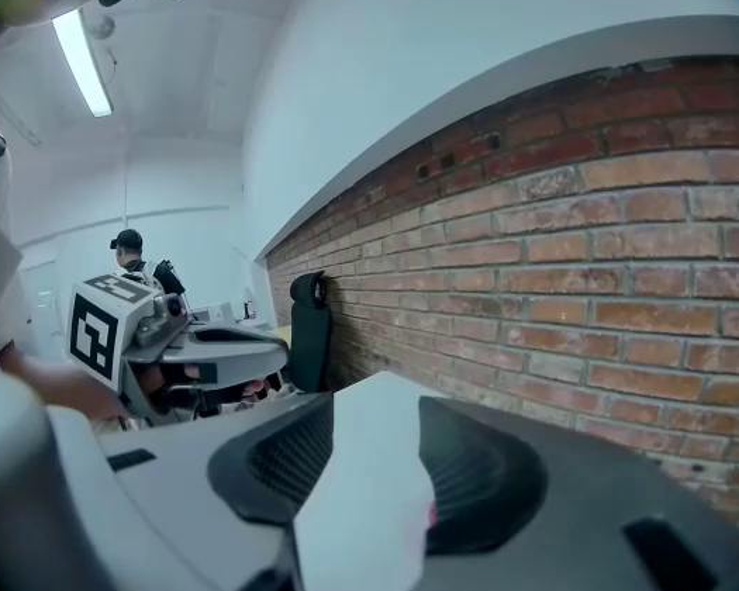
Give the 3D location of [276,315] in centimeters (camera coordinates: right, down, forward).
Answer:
(-108.0, 23.7, 235.6)

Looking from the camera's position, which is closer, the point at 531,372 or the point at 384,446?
the point at 531,372

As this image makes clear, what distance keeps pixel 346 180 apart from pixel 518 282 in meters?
0.569

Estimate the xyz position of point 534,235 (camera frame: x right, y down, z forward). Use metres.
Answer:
(0.310, -0.114, 0.330)

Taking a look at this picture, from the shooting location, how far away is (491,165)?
1.183 feet

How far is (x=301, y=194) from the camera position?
792mm

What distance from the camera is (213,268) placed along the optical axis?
204.6 cm

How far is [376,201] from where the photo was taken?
669 millimetres

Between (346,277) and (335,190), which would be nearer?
(335,190)

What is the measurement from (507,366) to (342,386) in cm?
95.7

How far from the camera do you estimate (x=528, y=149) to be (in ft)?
0.967

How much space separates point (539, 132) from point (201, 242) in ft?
9.063

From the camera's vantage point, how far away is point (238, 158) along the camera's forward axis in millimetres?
2123

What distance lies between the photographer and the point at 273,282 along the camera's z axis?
214.4 cm

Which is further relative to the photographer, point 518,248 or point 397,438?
point 397,438

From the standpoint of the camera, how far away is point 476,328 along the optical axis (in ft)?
1.528

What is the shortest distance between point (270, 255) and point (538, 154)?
87.50 inches

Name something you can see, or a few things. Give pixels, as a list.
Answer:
- apple (432, 511)
